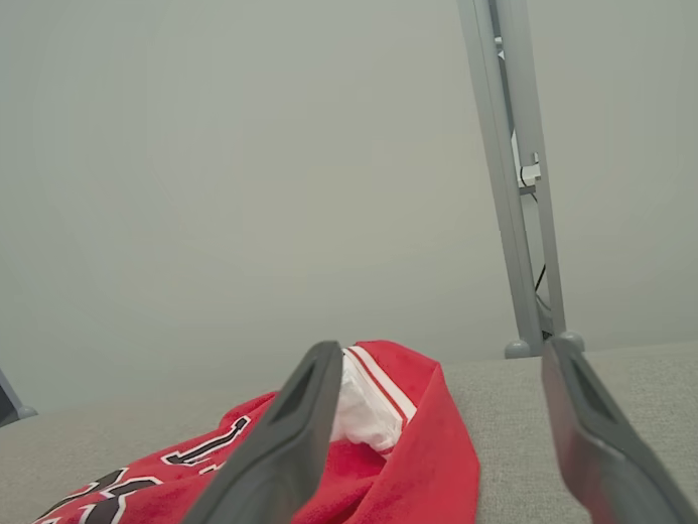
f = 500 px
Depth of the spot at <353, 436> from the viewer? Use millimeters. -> 286 millimeters
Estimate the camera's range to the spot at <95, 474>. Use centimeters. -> 42.7 centimeters
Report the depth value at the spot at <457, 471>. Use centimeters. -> 26.8 centimeters
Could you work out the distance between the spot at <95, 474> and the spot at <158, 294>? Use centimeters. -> 41.5 centimeters
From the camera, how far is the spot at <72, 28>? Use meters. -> 0.692 meters
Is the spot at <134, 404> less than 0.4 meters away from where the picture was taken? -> nope
